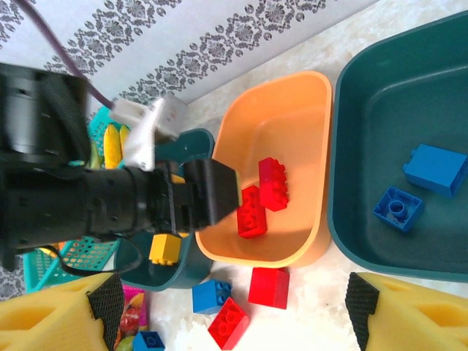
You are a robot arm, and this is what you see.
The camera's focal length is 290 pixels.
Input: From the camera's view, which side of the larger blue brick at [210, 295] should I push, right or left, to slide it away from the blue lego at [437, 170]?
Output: right
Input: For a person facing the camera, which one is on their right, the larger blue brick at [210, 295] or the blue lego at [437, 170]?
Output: the larger blue brick
